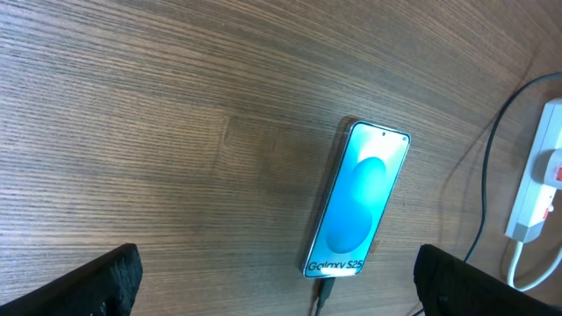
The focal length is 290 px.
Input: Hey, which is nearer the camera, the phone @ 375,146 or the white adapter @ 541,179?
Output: Looks like the phone.
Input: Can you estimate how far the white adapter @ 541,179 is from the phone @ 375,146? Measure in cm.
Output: It's about 29.8 centimetres.
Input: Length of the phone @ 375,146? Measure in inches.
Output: Somewhere around 5.6 inches.
